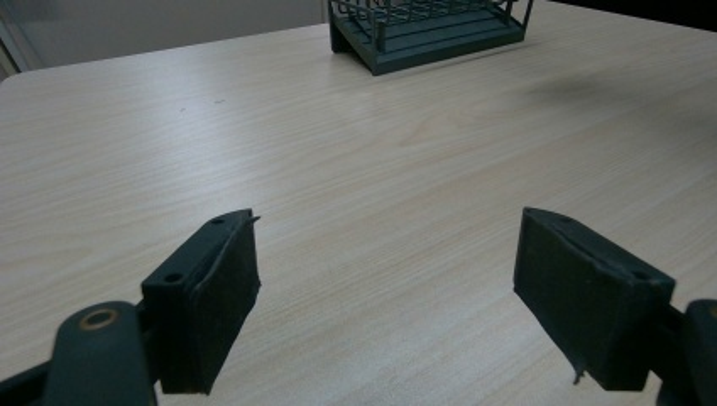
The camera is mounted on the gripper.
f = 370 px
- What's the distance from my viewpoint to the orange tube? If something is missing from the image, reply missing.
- missing
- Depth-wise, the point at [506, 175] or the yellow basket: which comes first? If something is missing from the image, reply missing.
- missing
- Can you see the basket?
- Yes
